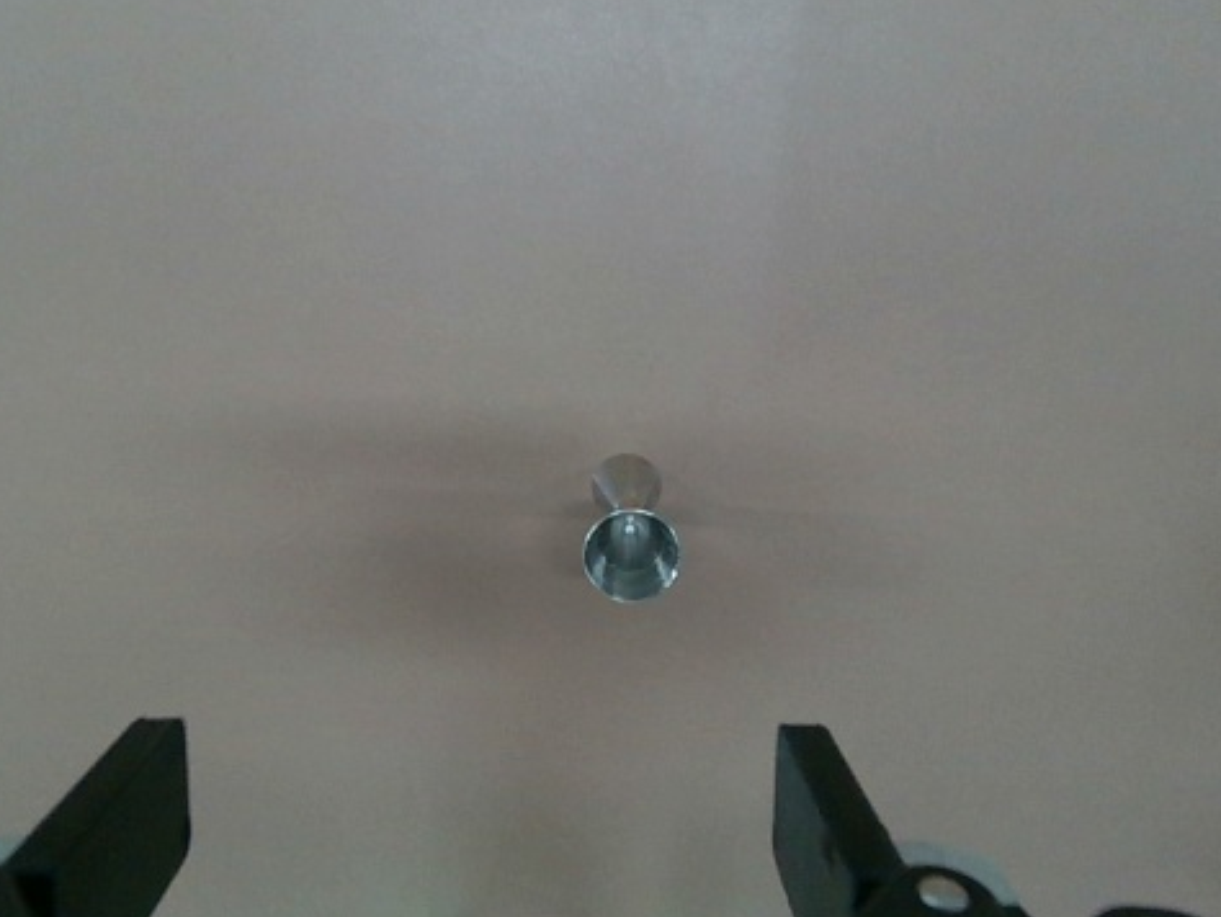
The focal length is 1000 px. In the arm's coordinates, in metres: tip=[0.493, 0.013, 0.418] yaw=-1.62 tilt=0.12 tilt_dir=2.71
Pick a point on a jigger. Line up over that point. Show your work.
Jigger: at (629, 555)
Spot straight below the gripper: (566, 318)
Error right in the image ≈ 0.034 m
Error up in the image ≈ -0.109 m
Image right, in the arm's axes = (cos(yaw), sin(yaw)) = (cos(-1.62), sin(-1.62)) = (-0.049, -0.999)
Image up, in the arm's axes = (-sin(yaw), cos(yaw)) = (0.999, -0.049)
Move = error right × image right + error up × image up = 0.034 × (-0.049, -0.999) + (-0.109) × (0.999, -0.049) = (-0.111, -0.029) m
New position = tip + move = (0.493, 0.013) + (-0.111, -0.029) = (0.382, -0.016) m
Length of the move = √((-0.111)² + (-0.029)²) = 0.115 m
Lined up before the move (within 0.02 m)? 0.115 ≥ 0.02, so no
